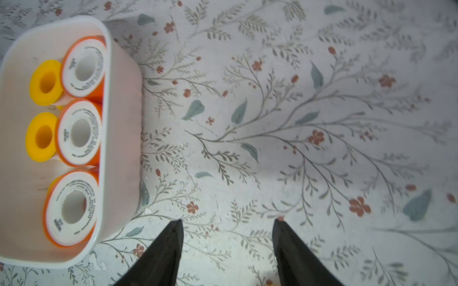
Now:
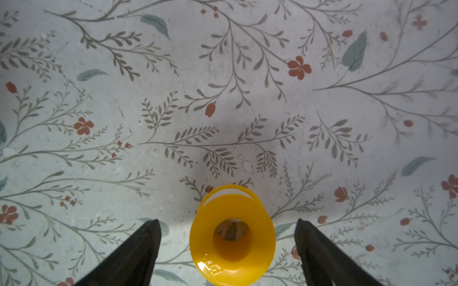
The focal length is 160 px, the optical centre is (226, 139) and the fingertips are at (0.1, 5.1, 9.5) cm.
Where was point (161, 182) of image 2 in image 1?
[234, 264]
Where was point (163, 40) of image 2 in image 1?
[253, 162]
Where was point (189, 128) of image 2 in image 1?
[261, 229]
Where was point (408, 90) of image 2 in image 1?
out of view
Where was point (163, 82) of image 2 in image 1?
[248, 191]
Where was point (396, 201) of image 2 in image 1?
out of view
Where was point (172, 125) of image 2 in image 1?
[249, 224]
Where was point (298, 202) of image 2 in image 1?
out of view
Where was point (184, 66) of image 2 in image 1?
[265, 183]
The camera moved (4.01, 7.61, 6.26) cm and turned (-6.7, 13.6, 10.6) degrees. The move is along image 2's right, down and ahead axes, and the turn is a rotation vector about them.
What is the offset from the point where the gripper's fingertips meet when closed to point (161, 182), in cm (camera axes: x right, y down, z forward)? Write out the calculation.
In image 1: (234, 264)
Lens distortion: small
With the camera's turn undone = (234, 264) rotated by (6.7, -13.6, -10.6) degrees = (216, 236)
Shift in x = 216 - 161 = 55 px
Pixels from centre = 216 - 226 = -10 px
Depth = (focal length * move right - pixels from centre * move ahead) / shift = (160 * 4.01 - (-10) * 6.26) / 55 = (641.6 - (-62.6)) / 55 = 704.2 / 55 = 12.8 cm
Right of the camera ~ -5.2 cm
Down from the camera ~ 3.2 cm
From the fingertips = (right, down, depth) - fingertips = (-5.2, 3.2, 12.8) - (0.1, 5.1, 9.5) = (-5.3, -1.9, 3.3) cm
If I closed now, would that point be between the fingertips? no
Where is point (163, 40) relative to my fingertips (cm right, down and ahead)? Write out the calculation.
In image 1: (253, 162)
Lens distortion: small, but non-square pixels can throw off triangulation
Estimated depth ~ 13.1 cm
Right of the camera ~ -5.2 cm
Down from the camera ~ -7.6 cm
From the fingertips = (right, down, depth) - fingertips = (-5.2, -7.6, 13.1) - (0.1, 5.1, 9.5) = (-5.3, -12.7, 3.6) cm
If I closed now, would that point be between the fingertips? no
